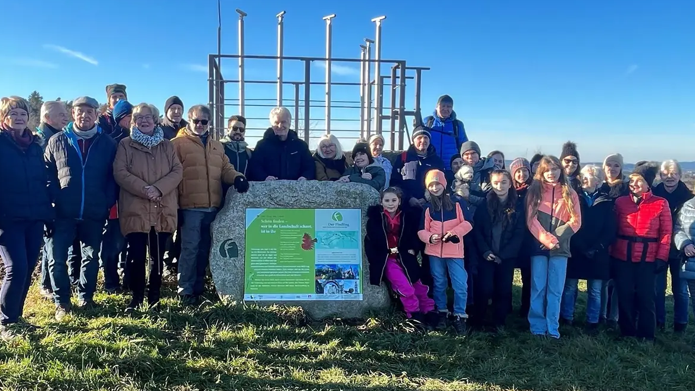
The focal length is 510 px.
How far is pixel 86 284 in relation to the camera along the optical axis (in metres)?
5.42

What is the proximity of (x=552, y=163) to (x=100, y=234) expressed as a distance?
478 cm

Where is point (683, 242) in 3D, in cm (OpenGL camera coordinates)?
(356, -49, -523)

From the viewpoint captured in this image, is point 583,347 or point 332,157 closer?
point 583,347

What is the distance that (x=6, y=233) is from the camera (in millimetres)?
4726

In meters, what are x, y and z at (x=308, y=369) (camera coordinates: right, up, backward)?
(-0.33, -1.52, -4.51)

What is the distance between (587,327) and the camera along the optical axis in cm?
571

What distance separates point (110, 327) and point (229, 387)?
5.07 feet

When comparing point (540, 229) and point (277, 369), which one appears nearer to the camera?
point (277, 369)

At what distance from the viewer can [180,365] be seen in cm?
439

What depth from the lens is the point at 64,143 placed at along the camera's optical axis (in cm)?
497

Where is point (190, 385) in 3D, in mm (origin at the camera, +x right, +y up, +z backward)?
(-1235, -1505, -4108)

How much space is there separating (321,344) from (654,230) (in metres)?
3.68

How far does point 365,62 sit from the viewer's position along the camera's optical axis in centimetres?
1139

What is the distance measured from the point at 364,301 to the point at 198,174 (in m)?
2.32

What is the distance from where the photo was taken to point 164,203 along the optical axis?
5.27 metres

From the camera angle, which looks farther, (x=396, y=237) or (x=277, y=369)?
(x=396, y=237)

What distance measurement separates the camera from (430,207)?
544cm

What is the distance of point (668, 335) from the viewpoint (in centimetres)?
567

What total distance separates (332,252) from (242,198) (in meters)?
1.21

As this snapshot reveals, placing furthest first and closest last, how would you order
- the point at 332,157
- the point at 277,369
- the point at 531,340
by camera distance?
the point at 332,157 → the point at 531,340 → the point at 277,369

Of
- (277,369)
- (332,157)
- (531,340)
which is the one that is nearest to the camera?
(277,369)

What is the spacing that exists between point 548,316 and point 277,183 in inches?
132
